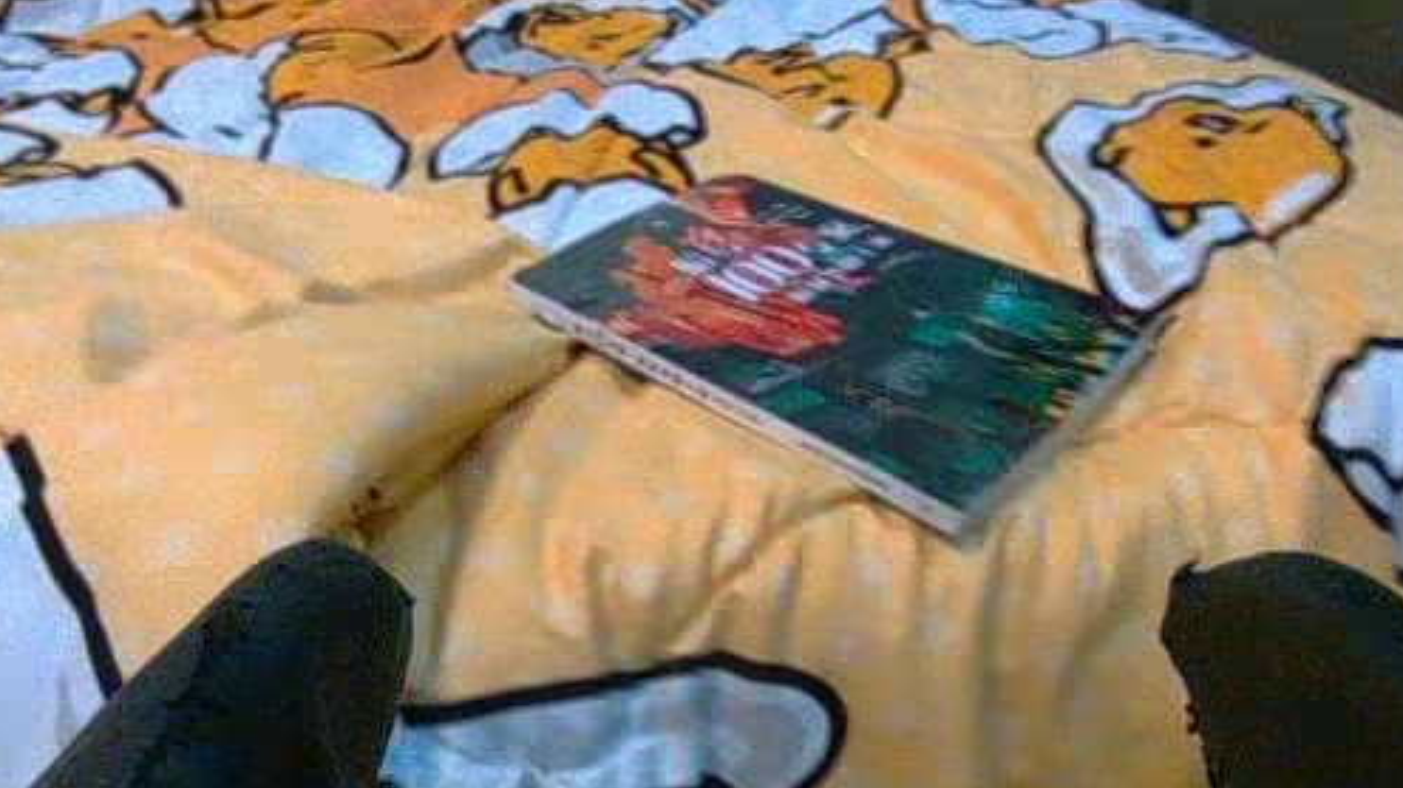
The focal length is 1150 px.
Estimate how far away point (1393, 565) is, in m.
0.370
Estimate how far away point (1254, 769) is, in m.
0.089
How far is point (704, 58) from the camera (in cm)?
65.2
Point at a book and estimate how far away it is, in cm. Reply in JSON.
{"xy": [840, 338], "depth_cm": 40.6}
